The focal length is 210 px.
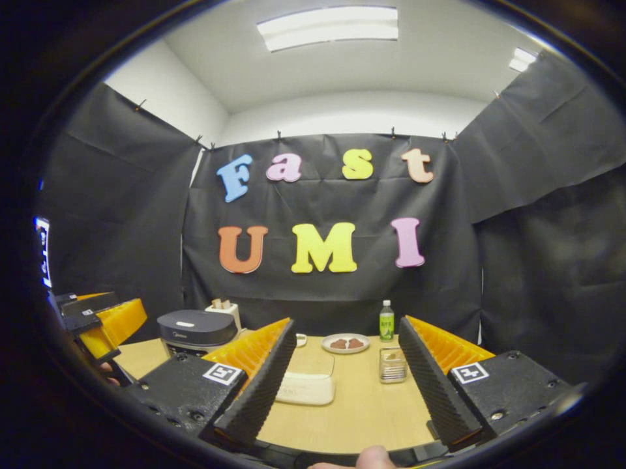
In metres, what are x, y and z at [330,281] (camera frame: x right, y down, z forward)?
(0.086, 0.276, 1.063)

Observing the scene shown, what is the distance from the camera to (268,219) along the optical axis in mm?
1174

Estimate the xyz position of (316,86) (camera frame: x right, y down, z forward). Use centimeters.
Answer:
(-5.4, -194.7, 182.5)

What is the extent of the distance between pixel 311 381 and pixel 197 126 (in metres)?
2.271

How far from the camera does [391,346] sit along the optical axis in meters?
0.685

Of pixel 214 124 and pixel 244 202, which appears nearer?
pixel 244 202

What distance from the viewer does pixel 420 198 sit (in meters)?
1.088

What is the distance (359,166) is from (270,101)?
177.0 centimetres

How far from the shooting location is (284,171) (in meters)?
1.240

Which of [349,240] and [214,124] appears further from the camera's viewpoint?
[214,124]

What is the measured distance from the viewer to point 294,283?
1081 mm

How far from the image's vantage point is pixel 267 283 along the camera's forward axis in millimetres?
1085

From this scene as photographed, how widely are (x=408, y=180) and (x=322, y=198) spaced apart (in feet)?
1.788

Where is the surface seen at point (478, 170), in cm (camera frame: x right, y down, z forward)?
(96.4, -45.1, 89.7)

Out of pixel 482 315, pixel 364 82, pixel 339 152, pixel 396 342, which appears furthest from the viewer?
pixel 364 82

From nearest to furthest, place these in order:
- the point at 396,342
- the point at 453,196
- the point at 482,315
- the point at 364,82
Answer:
the point at 396,342
the point at 482,315
the point at 453,196
the point at 364,82

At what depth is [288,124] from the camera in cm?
179.9

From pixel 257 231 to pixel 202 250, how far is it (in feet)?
1.265

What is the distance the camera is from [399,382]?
40.7 cm

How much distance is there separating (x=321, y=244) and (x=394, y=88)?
2346mm

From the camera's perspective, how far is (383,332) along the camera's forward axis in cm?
73.9

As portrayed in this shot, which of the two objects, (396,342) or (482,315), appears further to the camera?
(482,315)

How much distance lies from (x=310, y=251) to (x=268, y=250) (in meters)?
0.235
